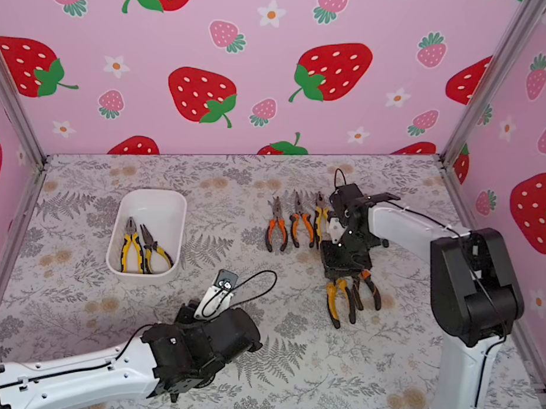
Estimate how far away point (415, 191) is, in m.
1.16
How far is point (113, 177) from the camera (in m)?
1.19
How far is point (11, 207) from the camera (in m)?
1.17
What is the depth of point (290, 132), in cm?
120.8
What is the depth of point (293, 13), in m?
0.96
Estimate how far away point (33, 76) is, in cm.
106.3
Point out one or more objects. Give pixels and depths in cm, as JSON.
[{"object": "yellow handled pliers in box", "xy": [321, 210], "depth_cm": 109.6}, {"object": "small yellow diagonal pliers", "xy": [151, 246], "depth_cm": 103.4}, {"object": "white plastic storage box", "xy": [163, 210], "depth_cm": 109.6}, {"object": "orange black pliers in box", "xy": [294, 218], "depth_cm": 108.8}, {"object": "yellow black combination pliers", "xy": [131, 234], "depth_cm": 105.0}]
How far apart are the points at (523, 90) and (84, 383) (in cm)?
105.6
